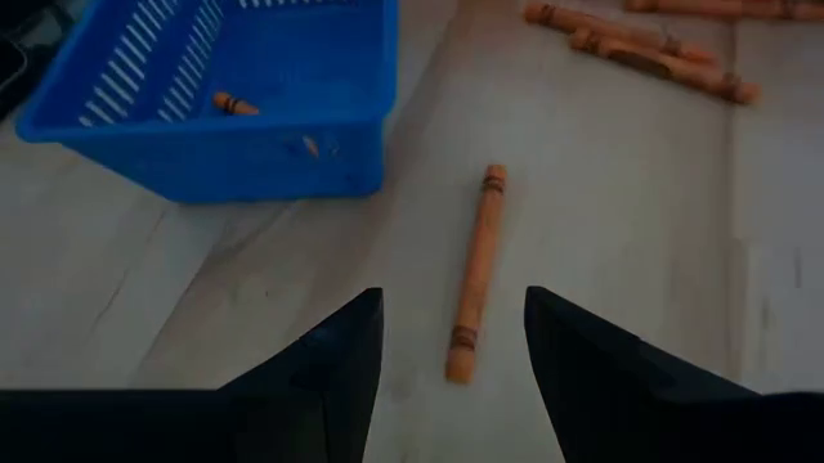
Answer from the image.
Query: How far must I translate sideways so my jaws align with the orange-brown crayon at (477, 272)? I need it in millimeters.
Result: From here, 10 mm to the right.
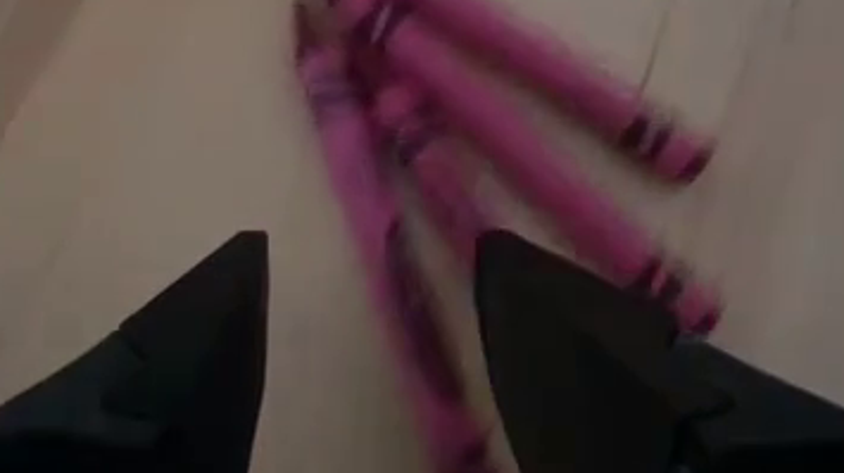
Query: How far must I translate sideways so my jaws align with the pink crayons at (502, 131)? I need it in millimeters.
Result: From here, 21 mm to the right.
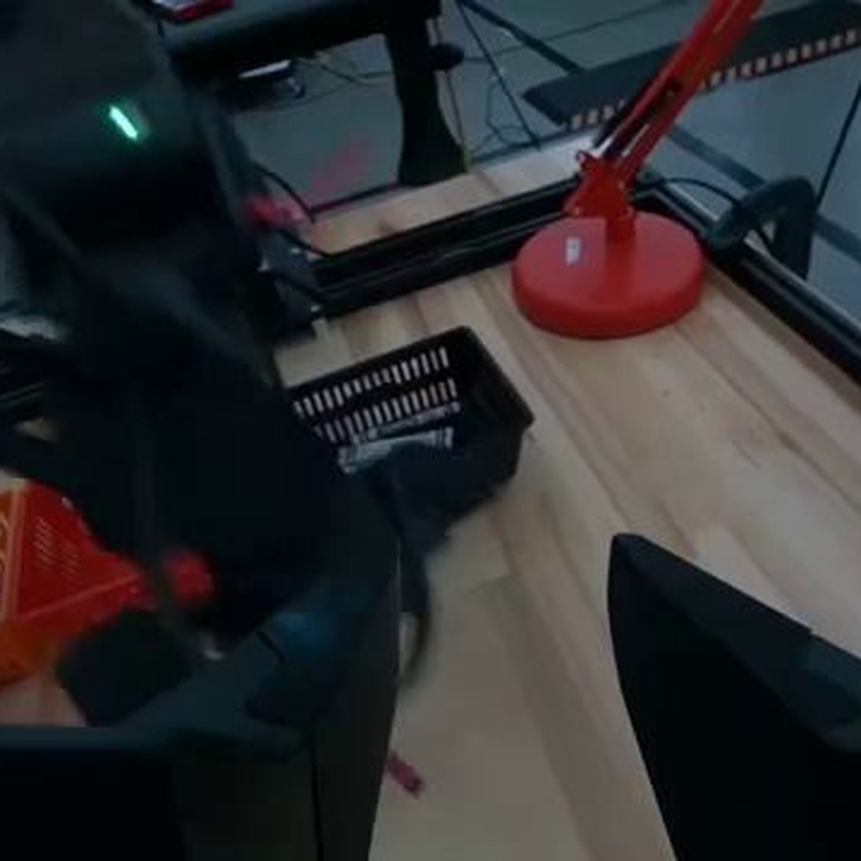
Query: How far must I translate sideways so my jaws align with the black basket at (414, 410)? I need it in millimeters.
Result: From here, 24 mm to the left.
